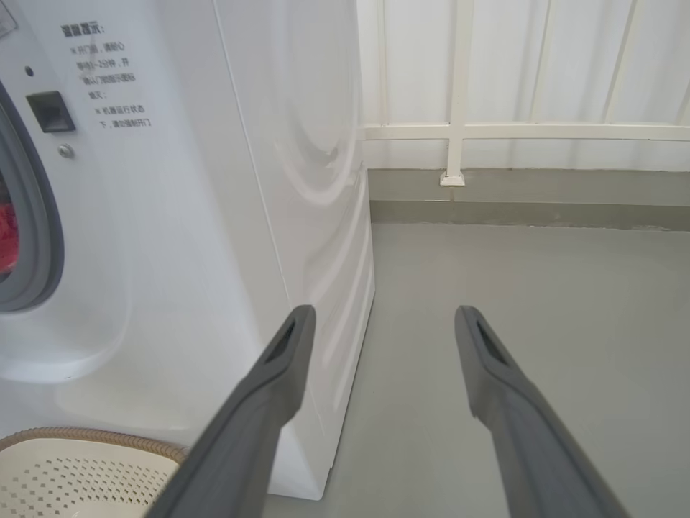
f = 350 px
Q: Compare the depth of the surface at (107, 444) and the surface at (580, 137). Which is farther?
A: the surface at (580, 137)
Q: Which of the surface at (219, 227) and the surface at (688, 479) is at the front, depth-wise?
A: the surface at (219, 227)
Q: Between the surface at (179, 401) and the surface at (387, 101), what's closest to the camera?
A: the surface at (179, 401)
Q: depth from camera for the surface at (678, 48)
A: 889 mm
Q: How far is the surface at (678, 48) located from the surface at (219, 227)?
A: 1310 mm
